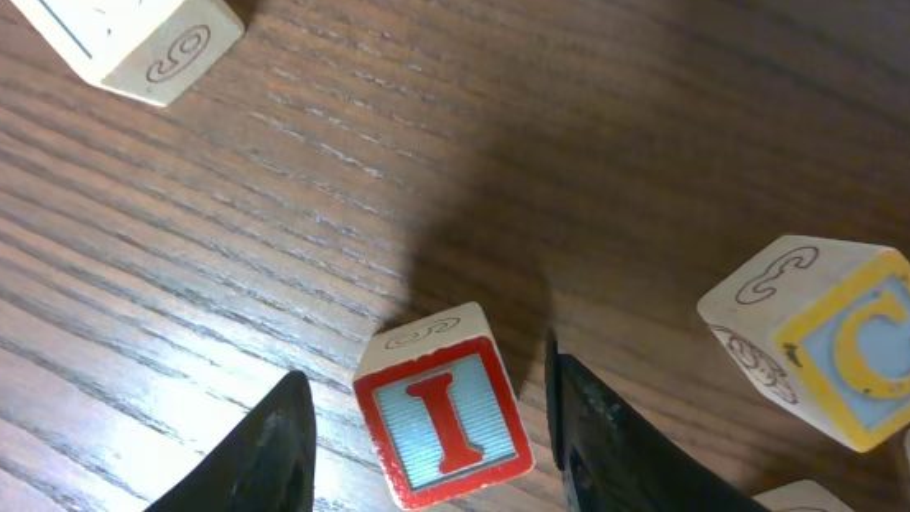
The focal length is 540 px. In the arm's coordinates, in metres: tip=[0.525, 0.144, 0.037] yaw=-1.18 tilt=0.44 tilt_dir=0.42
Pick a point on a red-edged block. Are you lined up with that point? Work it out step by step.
Red-edged block: at (433, 390)
Spot straight below the gripper: (415, 398)
Error right in the picture ≈ 0.004 m
Error up in the picture ≈ 0.001 m
Picture right, in the arm's axes = (cos(yaw), sin(yaw)) = (cos(-1.18), sin(-1.18)) = (0.381, -0.925)
Picture up, in the arm's axes = (-sin(yaw), cos(yaw)) = (0.925, 0.381)
Move = error right × picture right + error up × picture up = 0.004 × (0.381, -0.925) + 0.001 × (0.925, 0.381) = (0.002, -0.003) m
New position = tip + move = (0.525, 0.144) + (0.002, -0.003) = (0.527, 0.141) m
Distance to move = √(0.002² + (-0.003)²) = 0.004 m
Lined up (within 0.02 m)? 0.004 < 0.02, so yes
